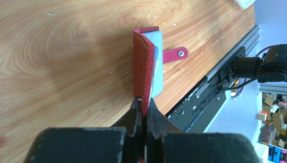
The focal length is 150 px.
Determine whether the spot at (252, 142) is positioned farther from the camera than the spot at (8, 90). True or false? True.
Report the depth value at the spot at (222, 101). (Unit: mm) 420 millimeters.
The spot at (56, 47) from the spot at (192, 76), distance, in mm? 253 millimeters.
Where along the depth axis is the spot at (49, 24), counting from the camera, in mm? 142 millimeters.
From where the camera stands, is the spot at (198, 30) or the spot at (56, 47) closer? The spot at (56, 47).
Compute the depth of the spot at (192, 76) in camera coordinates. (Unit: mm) 313 millimeters.
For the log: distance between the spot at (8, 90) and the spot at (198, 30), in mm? 322 millimeters.
